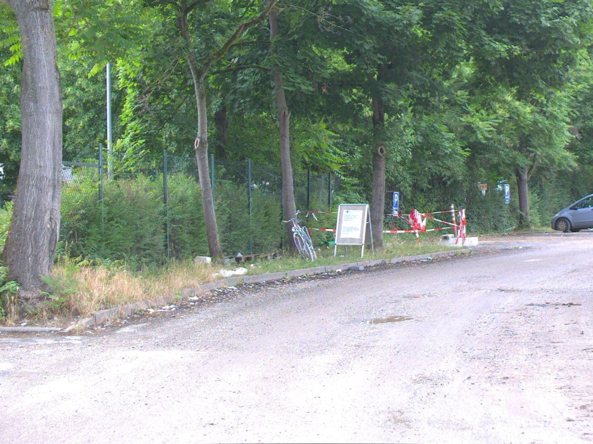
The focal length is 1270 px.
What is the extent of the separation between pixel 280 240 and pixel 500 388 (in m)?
17.1

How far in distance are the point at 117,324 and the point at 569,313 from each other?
5349mm

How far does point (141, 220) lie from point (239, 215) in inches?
236

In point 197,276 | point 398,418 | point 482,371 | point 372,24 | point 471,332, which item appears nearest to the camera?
point 398,418

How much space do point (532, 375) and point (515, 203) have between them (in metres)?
43.5

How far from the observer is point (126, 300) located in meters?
15.3

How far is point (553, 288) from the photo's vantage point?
18.6 m

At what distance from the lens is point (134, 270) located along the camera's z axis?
1646 centimetres

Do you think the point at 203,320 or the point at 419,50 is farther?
the point at 419,50

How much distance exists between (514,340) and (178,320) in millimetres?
4207

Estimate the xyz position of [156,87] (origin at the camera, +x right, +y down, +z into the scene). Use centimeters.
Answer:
(-267, -257, 2434)

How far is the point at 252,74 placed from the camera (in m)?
27.4

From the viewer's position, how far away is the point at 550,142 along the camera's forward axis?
158 feet

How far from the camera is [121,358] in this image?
1187 cm

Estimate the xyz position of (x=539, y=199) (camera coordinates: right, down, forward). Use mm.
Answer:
(10782, -980, 56232)

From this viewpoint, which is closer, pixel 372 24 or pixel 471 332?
pixel 471 332

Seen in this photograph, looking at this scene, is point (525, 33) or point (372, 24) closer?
point (372, 24)

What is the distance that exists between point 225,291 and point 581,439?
11567 millimetres

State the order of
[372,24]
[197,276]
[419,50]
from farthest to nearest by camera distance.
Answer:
[419,50] → [372,24] → [197,276]

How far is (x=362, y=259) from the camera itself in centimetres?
2466

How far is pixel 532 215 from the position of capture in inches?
2040

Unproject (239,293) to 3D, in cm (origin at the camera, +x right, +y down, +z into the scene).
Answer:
(-84, 104, 1874)

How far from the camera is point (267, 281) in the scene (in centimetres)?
2084
